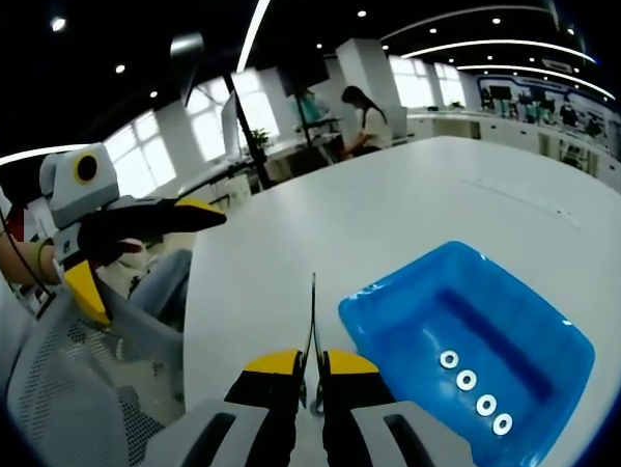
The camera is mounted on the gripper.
Give me the range from the camera to the tweezers at (x=311, y=310).
a. 0.211 meters b. 0.301 meters c. 0.149 meters d. 0.428 meters
a.
0.2 meters — is the white table at (x=390, y=207) closer than that to the camera?
a. Yes b. No
b.
What's the distance to the blue container at (x=415, y=316) from the camera position?
a. 0.163 meters b. 0.271 meters c. 0.744 meters d. 0.449 meters
a.
How far away from the viewer does pixel (x=151, y=173) sit?
a. 3.324 meters b. 5.367 meters c. 8.665 meters
a.
Range to pixel (x=158, y=183)?
a. 0.714 meters b. 3.432 meters c. 7.527 meters d. 1.565 meters
b.
Is the distance from the camera to pixel (x=319, y=333) greater than the distance to pixel (x=331, y=245)?
a. No b. Yes
a.
